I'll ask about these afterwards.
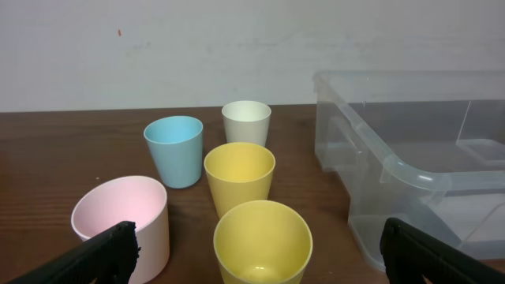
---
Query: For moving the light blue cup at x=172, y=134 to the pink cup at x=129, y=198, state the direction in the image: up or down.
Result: down
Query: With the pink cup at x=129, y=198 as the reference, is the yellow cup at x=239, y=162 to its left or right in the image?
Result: right
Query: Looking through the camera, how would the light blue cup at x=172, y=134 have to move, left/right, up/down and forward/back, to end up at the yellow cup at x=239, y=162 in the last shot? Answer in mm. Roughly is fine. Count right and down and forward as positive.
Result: (+98, +37, -46)
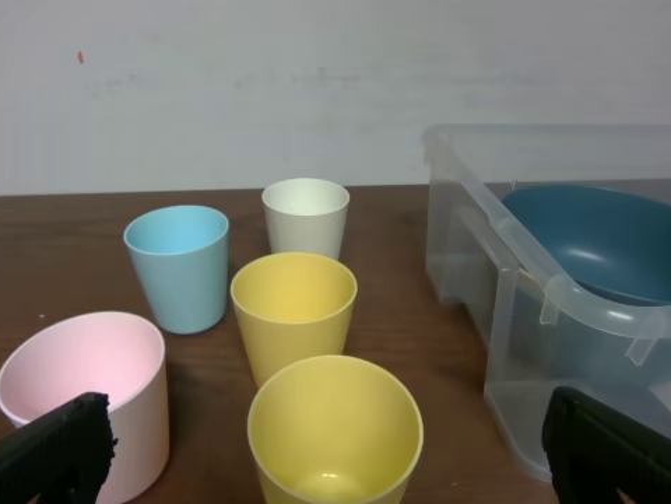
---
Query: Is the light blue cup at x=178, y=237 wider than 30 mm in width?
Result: Yep
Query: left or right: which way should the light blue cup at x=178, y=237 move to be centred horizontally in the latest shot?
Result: right
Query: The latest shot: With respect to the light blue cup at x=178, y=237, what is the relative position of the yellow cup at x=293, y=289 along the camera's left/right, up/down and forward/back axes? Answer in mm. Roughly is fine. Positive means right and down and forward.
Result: (+95, +38, -47)
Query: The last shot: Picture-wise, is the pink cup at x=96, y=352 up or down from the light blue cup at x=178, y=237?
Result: down
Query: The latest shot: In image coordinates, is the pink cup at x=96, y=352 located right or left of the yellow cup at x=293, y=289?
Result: left
